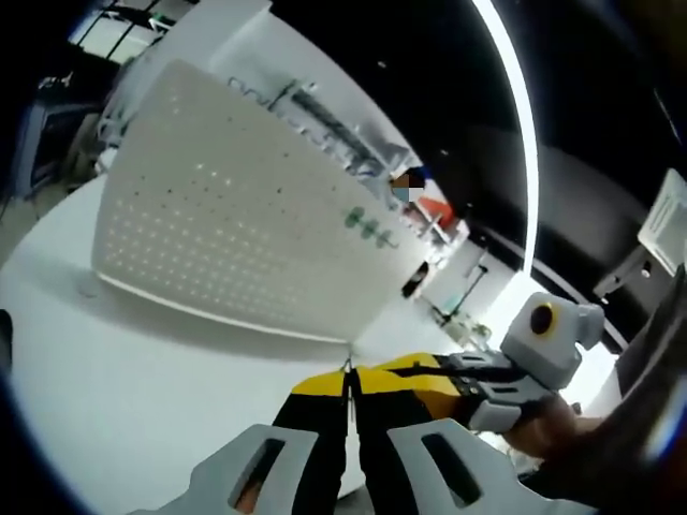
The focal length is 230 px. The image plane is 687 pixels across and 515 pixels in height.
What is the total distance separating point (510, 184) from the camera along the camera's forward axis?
2527 millimetres

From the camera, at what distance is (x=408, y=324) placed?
1.315 meters

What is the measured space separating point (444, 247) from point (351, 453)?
15.969ft

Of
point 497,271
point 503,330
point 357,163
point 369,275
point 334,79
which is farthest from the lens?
point 497,271

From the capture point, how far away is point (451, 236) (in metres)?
4.546

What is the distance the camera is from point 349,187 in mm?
392

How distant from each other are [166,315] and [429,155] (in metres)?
3.809

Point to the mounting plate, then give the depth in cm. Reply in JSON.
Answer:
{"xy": [215, 241], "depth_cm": 32.3}

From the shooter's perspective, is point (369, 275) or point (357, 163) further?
point (357, 163)

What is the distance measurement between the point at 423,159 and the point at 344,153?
1473mm

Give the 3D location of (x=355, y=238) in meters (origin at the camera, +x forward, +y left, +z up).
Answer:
(0.466, -0.018, 0.049)

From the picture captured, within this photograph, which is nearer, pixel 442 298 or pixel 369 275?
pixel 369 275

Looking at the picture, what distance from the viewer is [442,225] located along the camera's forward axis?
446.3cm

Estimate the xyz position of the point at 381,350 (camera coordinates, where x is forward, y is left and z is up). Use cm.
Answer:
(77.9, -12.5, -31.7)

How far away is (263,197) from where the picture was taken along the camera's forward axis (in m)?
0.328

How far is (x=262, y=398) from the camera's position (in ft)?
1.037

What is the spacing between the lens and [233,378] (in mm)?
312

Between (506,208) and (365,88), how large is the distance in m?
2.935

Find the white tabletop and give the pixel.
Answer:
[129, 376]
